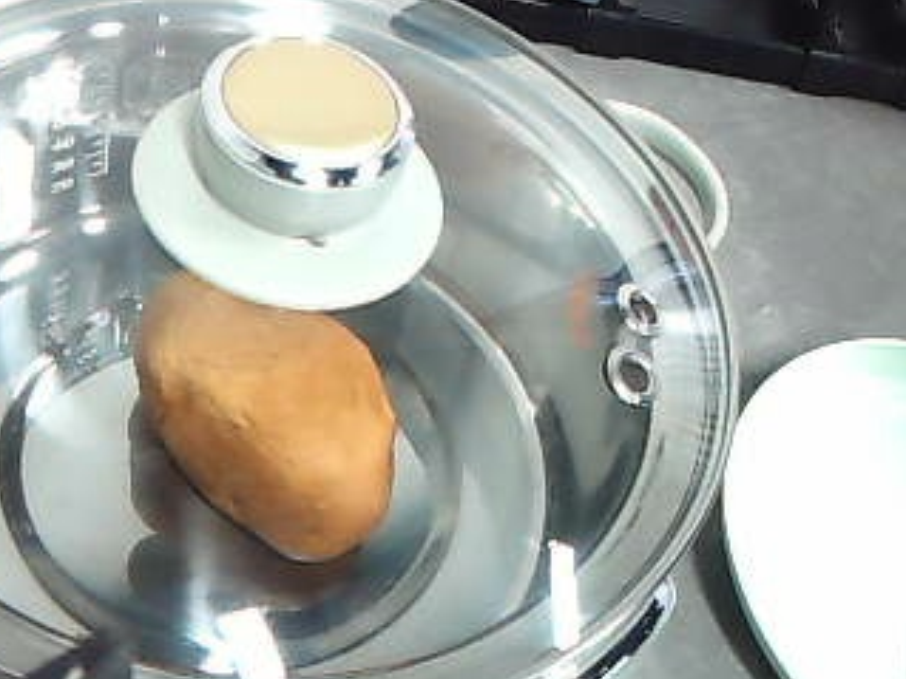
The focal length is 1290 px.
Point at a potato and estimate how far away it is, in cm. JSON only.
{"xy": [268, 407], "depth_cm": 33.7}
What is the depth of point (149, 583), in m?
0.373
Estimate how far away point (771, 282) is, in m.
0.583
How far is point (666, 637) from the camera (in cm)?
45.8
